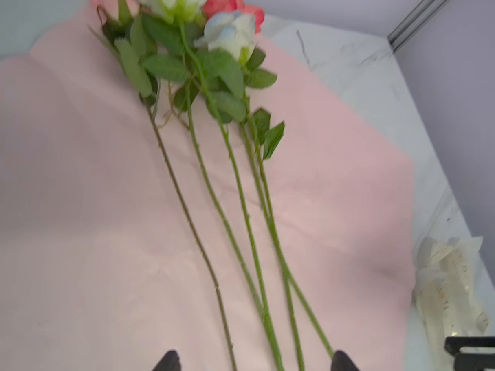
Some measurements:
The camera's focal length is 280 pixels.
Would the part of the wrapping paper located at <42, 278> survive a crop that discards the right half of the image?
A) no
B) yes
B) yes
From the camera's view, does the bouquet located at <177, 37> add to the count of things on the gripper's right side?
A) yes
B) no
B) no
